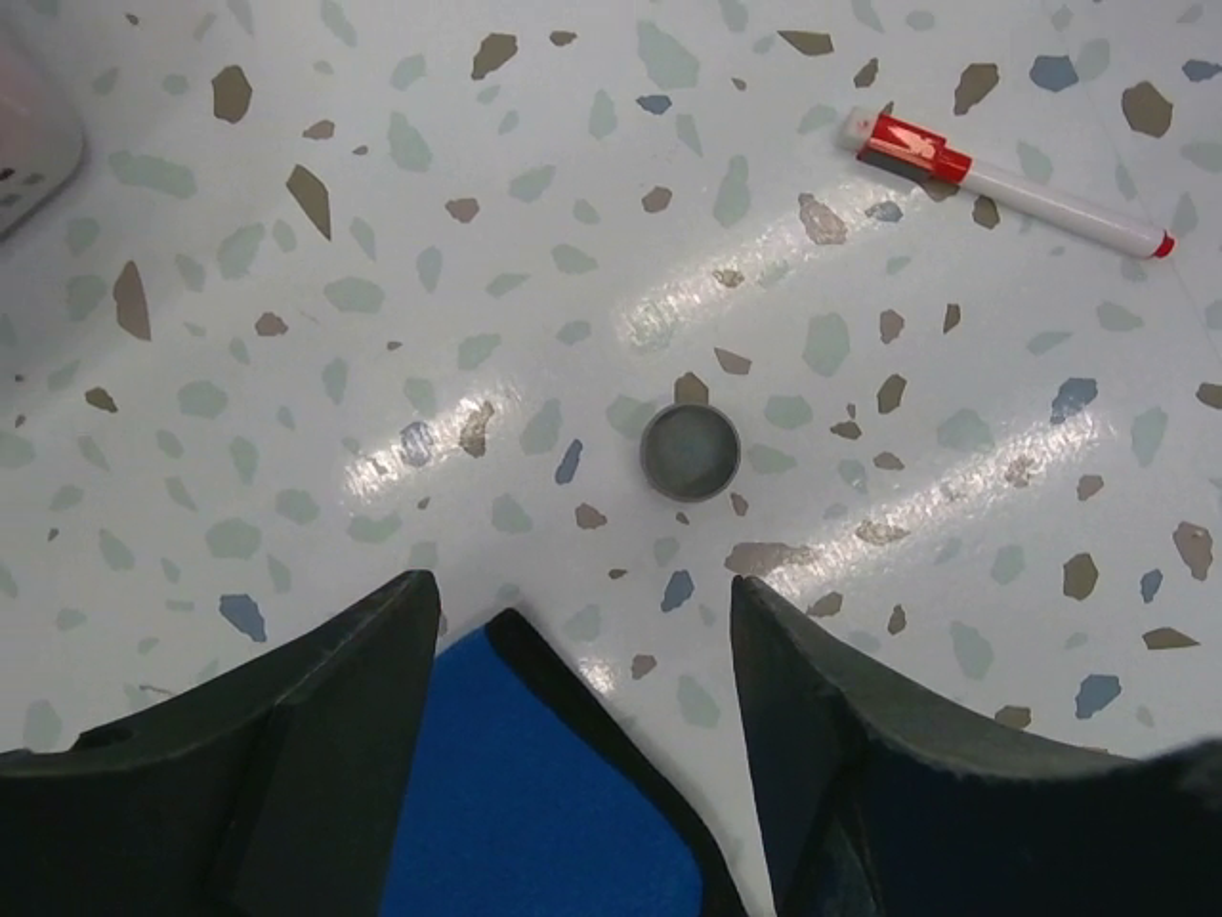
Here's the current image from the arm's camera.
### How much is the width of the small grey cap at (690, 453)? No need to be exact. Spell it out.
thirty-four millimetres

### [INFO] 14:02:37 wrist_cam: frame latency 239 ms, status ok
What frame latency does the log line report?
239 ms

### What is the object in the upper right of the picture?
It is a white marker pen with a red cap and a red end.

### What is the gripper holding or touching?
The gripper does not appear to be holding anything; its fingers are open.

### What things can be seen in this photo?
A marker, a round grey object, a blue item with black edging, a pale object partly in view, and gripper fingers

